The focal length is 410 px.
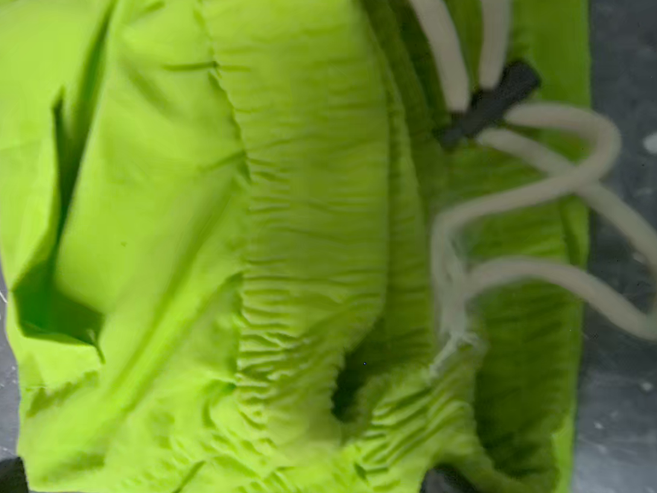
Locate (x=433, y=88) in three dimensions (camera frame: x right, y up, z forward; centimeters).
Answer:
(2.7, 4.1, 12.3)

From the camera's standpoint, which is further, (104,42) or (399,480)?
(104,42)

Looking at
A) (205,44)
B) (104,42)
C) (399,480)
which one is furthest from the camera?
(104,42)

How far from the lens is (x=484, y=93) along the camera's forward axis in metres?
0.115

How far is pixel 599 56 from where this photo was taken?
0.130 metres

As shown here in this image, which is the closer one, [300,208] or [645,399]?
[300,208]

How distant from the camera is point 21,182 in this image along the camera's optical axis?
0.553ft

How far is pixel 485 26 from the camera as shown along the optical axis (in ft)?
0.371

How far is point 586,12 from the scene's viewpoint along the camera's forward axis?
0.421ft

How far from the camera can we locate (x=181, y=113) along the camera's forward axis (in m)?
0.128

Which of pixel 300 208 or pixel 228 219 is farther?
pixel 228 219

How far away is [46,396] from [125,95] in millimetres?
130

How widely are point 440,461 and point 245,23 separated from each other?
0.355ft

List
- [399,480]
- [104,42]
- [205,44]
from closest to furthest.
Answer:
[399,480] → [205,44] → [104,42]

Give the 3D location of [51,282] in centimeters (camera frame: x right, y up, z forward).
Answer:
(-11.9, -1.5, 15.2)

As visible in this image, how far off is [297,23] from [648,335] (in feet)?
0.386

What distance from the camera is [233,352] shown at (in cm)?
12.1

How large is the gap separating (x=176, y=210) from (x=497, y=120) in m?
0.098

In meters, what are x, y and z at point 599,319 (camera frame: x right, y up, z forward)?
(0.070, -0.019, 0.133)

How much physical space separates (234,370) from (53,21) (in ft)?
0.492

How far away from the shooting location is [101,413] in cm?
14.5

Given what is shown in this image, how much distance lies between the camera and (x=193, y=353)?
12.3 cm
